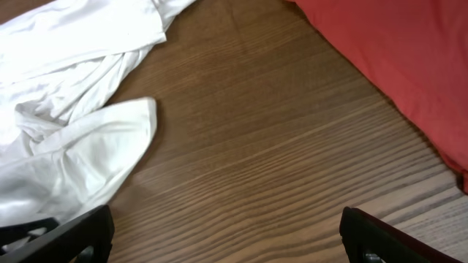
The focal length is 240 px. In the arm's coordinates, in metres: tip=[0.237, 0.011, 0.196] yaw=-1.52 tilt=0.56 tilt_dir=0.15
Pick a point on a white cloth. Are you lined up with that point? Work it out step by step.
White cloth: at (75, 43)
Spot straight below the gripper: (243, 179)
Offset right in the picture ~ -0.244 m
Offset up in the picture ~ 0.194 m
Picture right, in the arm's axes = (cos(yaw), sin(yaw)) = (cos(-1.52), sin(-1.52)) = (0.051, -0.999)
Picture up, in the arm's axes = (-sin(yaw), cos(yaw)) = (0.999, 0.051)
Move = offset right * picture right + offset up * picture up = -0.244 * (0.051, -0.999) + 0.194 * (0.999, 0.051) = (0.181, 0.254) m
Target = tip + move = (0.237, 0.011) + (0.181, 0.254) = (0.418, 0.265) m
Length of the move = sqrt(0.181**2 + 0.254**2) = 0.312 m
Lined up (within 0.02 m)? 0.312 >= 0.02, so no
